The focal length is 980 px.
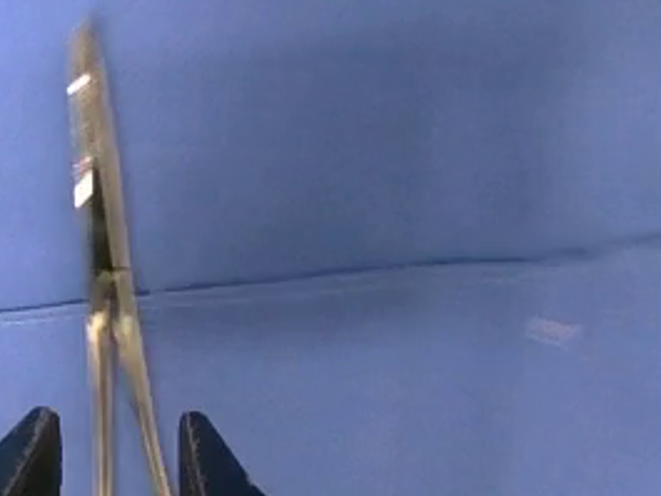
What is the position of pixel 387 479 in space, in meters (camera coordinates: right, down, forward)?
(0.011, 0.046, 0.196)

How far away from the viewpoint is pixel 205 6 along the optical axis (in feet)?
0.496

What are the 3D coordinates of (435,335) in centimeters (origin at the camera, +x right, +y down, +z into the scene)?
(1.9, 1.6, 18.5)

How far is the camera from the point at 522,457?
20.1 centimetres

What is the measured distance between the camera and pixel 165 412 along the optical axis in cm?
17.9

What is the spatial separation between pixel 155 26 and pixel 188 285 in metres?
0.045

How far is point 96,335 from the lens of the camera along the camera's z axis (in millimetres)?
169

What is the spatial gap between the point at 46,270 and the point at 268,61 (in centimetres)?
5.1

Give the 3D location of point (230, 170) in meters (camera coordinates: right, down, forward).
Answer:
(-0.017, -0.013, 0.163)

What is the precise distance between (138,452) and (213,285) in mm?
37

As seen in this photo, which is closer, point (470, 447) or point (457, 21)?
point (457, 21)

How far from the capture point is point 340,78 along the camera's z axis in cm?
16.1

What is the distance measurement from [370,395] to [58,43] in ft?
0.283

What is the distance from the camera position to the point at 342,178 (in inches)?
6.62

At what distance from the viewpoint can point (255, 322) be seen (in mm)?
175

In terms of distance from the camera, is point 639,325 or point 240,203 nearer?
point 240,203

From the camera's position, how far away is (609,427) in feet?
0.665

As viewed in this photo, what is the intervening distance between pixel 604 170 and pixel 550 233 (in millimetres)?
14

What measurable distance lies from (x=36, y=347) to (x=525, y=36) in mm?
97

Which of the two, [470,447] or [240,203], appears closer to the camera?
[240,203]

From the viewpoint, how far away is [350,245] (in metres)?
0.174
